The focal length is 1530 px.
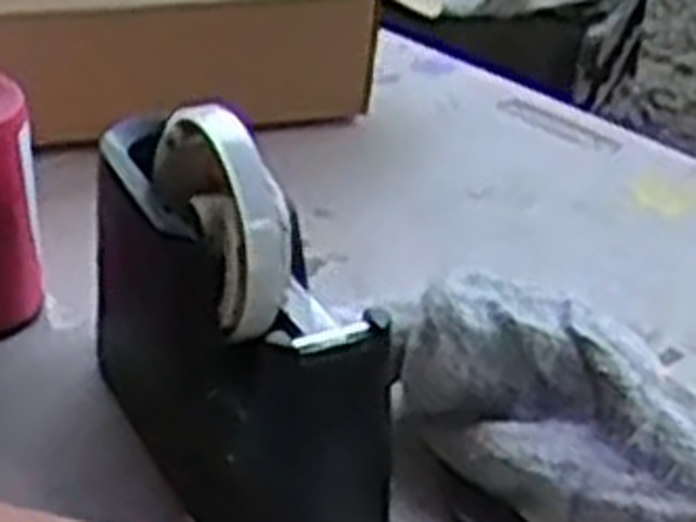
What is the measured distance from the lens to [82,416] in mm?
619

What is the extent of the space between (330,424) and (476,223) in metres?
0.26

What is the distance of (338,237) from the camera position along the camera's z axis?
2.462 ft

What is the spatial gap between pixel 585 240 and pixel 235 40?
0.661ft

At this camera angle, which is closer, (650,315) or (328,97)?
(650,315)

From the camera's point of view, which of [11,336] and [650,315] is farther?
[650,315]

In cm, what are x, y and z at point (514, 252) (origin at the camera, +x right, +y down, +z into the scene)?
(8.0, -0.4, 74.9)

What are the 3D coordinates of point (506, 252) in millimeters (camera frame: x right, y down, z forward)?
(76, -4, 749)

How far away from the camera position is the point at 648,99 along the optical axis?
271.4 cm

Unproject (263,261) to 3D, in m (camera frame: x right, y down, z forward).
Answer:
(-0.029, 0.000, 0.529)

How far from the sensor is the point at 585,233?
774 mm

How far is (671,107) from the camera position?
9.018ft

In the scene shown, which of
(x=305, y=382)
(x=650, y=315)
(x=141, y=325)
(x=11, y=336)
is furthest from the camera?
(x=650, y=315)

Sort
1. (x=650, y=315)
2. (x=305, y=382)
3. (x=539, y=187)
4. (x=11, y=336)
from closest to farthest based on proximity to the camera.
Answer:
1. (x=305, y=382)
2. (x=11, y=336)
3. (x=650, y=315)
4. (x=539, y=187)

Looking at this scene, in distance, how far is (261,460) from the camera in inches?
20.74

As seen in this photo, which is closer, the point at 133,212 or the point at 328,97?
the point at 133,212

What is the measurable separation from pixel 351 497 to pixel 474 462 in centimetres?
5.7

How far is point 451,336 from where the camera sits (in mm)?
581

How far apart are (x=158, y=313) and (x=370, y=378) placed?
9.3cm

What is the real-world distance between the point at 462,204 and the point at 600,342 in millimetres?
211

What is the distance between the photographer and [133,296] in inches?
23.19

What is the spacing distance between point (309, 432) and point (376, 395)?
27mm

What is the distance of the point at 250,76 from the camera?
0.80 meters
